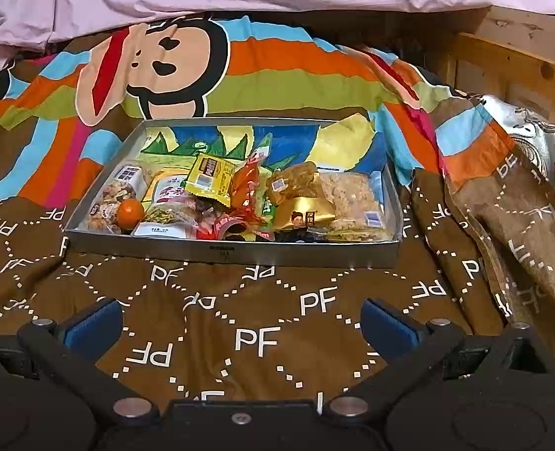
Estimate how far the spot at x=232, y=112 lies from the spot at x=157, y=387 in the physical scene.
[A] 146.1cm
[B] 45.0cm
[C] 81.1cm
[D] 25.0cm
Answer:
B
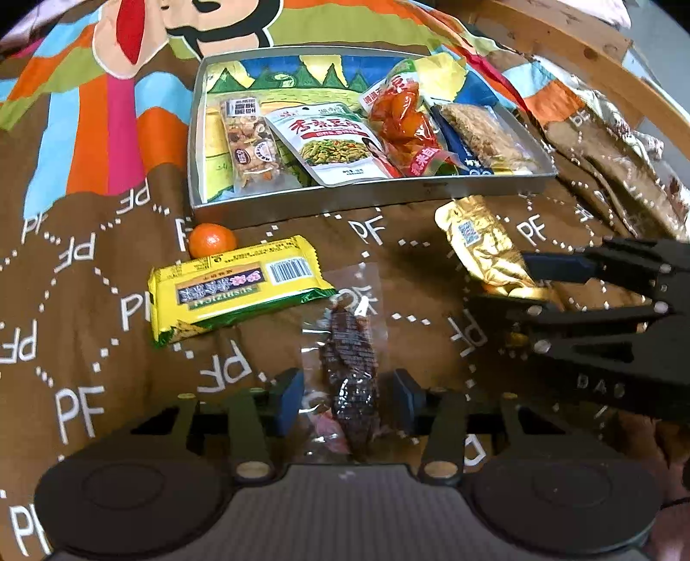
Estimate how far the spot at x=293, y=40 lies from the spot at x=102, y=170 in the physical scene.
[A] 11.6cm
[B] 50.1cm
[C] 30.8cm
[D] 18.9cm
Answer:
C
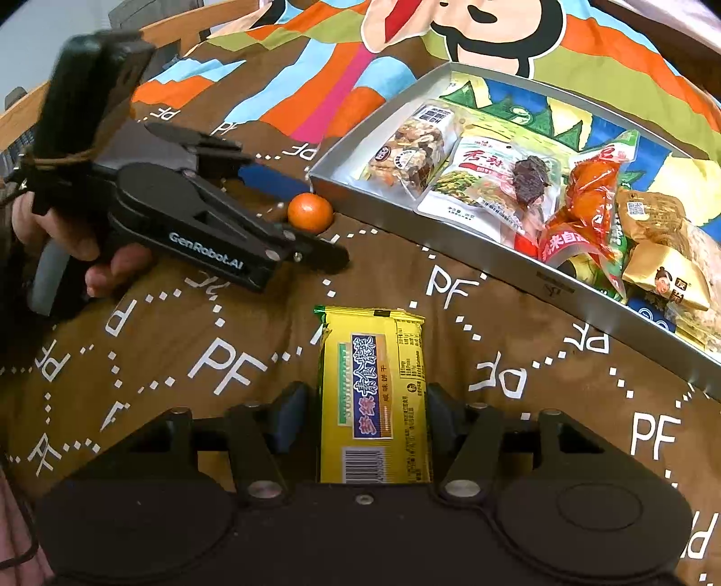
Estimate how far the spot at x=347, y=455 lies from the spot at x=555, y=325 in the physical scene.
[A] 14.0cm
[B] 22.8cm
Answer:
A
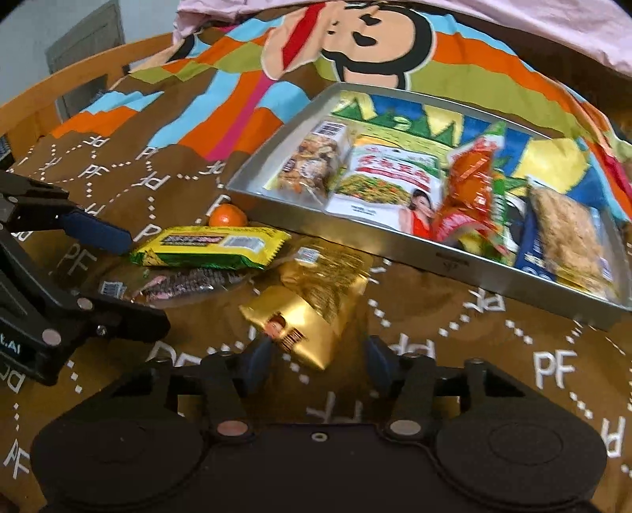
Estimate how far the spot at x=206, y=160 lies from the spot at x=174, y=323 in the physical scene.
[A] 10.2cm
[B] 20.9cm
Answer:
B
